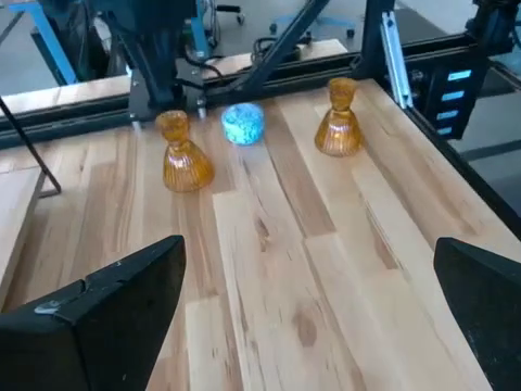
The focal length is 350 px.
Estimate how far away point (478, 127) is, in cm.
208.8
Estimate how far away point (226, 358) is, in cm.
31.6
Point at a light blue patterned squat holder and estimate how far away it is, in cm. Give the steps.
Position in the image: (242, 115)
Edge pixels: (242, 103), (242, 144)
Size in pixels = 144 - 103 = 41 px
Physical size ~ 6.3 cm
Depth = focal length * physical size / size in pixels = 350 * 6.3 / 41 = 53.8 cm
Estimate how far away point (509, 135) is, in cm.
201.9
